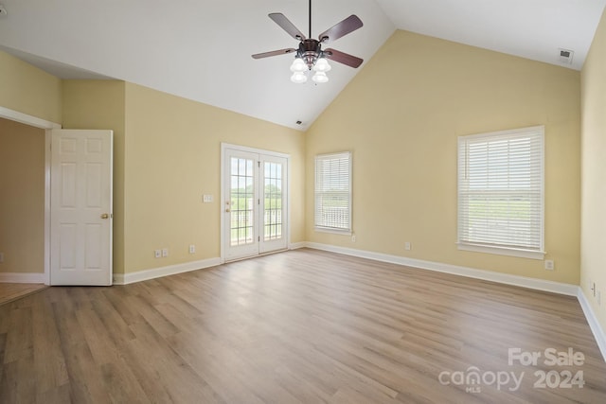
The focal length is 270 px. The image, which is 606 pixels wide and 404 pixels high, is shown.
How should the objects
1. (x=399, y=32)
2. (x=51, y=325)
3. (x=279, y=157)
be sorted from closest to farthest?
(x=51, y=325)
(x=399, y=32)
(x=279, y=157)

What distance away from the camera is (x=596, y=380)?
1.89 m

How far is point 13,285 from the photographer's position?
12.6 ft

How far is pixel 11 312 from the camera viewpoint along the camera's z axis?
2977mm

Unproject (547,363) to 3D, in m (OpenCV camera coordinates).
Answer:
(1.90, 1.26, 2.08)

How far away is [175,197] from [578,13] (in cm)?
538

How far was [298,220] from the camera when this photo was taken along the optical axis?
669 cm

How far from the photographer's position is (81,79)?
3.90 m

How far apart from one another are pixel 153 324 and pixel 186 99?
3593mm

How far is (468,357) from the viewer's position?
215 cm

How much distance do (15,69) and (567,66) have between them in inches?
273

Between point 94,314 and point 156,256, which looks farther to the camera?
point 156,256

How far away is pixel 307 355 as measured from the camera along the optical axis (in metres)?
2.19

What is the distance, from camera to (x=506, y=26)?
10.4ft

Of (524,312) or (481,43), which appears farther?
(481,43)

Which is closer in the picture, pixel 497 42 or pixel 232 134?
pixel 497 42

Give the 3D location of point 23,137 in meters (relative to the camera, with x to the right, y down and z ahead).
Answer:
(-4.15, -0.96, 3.98)

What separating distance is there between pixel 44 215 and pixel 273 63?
13.9 feet

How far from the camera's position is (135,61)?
148 inches

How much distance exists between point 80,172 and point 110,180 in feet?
1.38

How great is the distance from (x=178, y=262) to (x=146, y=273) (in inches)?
20.2

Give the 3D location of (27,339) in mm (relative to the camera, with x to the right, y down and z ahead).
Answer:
(-2507, 1251, 2441)

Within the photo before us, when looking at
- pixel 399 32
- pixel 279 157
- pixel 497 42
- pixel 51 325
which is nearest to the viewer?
pixel 51 325
